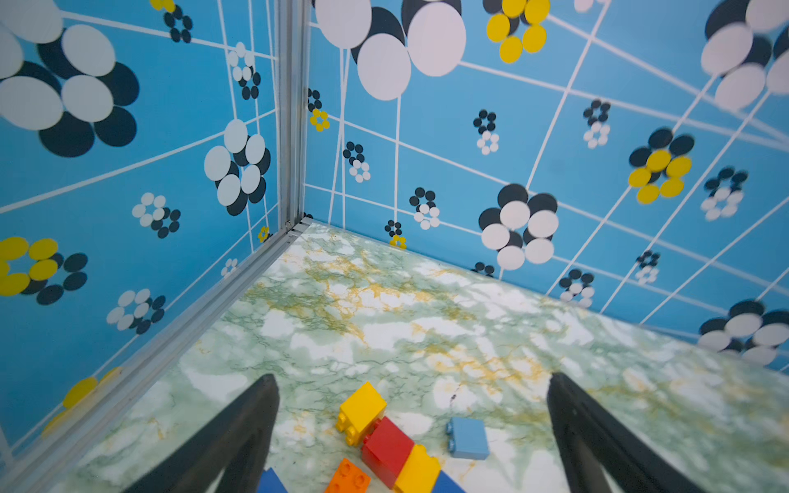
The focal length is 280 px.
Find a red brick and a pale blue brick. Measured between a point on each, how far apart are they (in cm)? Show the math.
Red brick: pixel (388, 443), depth: about 26.6 cm
Pale blue brick: pixel (468, 437), depth: about 30.1 cm
Gap across the image: about 8.7 cm
Depth gap = 30.1 - 26.6 = 3.5 cm
Straight-line distance = sqrt(gap across the image^2 + depth gap^2) = sqrt(8.7^2 + 3.5^2) = 9.4 cm
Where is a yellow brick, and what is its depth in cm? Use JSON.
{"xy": [363, 409], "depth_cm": 28.5}
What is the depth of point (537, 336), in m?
0.47
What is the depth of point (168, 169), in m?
0.32
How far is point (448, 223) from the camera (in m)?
0.58
